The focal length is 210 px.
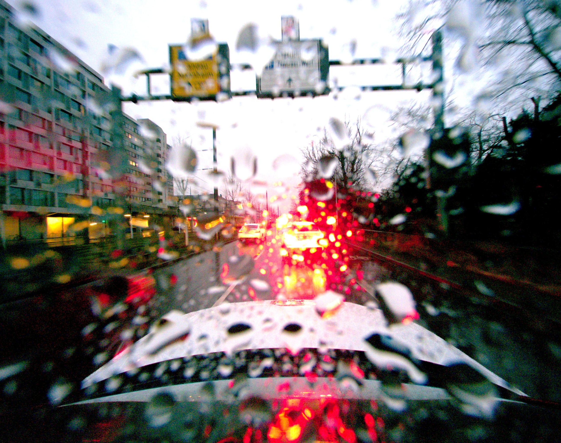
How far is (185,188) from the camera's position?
12.2 m

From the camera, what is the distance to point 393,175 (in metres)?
13.8

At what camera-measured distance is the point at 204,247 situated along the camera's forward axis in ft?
39.6

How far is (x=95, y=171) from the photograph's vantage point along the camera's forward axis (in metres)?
41.5

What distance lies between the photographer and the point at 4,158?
2791 centimetres

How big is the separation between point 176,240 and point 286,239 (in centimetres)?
1197

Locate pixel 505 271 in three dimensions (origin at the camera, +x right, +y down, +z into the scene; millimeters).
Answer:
(4730, 1079, 4490)

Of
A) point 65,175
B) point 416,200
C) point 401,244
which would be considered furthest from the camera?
point 65,175

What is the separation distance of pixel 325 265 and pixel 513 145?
653 cm

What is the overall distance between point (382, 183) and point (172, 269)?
52.1 feet

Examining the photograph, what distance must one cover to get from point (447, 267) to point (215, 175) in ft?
52.0

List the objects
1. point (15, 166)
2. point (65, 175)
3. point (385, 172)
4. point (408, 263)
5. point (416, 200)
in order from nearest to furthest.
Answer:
point (408, 263), point (416, 200), point (385, 172), point (15, 166), point (65, 175)

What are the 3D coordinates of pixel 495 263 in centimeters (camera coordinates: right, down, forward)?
(474, 96, 472)

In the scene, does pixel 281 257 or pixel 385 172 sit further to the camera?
pixel 385 172

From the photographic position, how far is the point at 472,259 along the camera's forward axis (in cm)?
530

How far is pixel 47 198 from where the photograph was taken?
1297 inches

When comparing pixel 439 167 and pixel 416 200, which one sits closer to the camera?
pixel 439 167

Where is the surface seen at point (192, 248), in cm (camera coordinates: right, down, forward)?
(-501, 153, 1149)

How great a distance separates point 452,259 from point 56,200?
50330mm

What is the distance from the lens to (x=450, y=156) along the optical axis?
263 inches

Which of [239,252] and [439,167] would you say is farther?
[239,252]

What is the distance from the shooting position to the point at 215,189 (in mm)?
17078

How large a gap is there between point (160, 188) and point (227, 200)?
68654 millimetres
